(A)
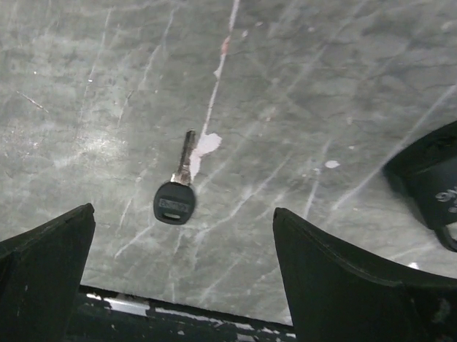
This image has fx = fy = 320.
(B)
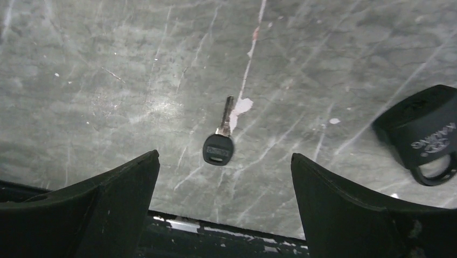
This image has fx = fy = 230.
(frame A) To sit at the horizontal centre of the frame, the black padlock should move left.
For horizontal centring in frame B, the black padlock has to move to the left.
